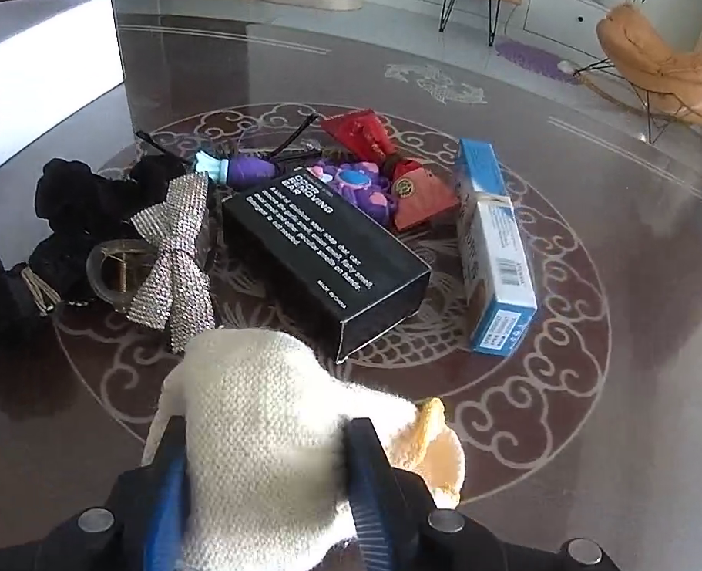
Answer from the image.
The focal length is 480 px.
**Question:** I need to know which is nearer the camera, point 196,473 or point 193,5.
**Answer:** Point 196,473 sits closer.

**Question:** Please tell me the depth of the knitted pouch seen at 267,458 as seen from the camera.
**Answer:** Approximately 10.3 cm.

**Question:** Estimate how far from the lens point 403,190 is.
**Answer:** Estimated at 25.8 cm.

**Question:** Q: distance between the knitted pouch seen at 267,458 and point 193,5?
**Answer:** The distance is about 289.2 cm.

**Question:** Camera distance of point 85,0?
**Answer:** That's 30.7 cm.

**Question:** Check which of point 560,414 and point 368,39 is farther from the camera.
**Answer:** The more distant is point 368,39.

